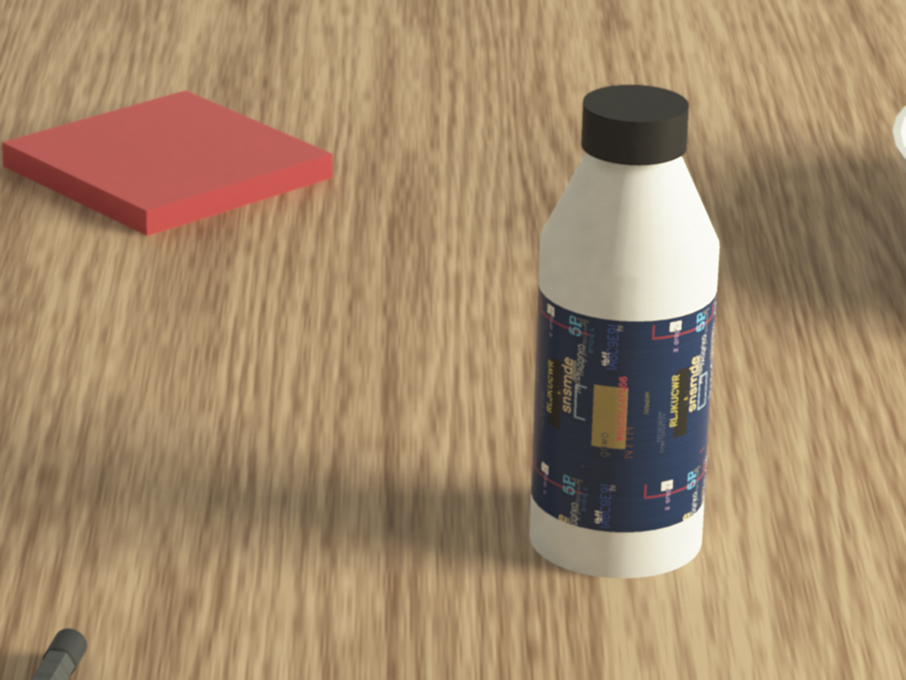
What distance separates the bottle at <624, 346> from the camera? About 954 mm.
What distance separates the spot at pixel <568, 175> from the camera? About 1272 mm.
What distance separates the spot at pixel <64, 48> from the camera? About 1387 mm.
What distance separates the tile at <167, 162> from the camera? About 1248 mm.
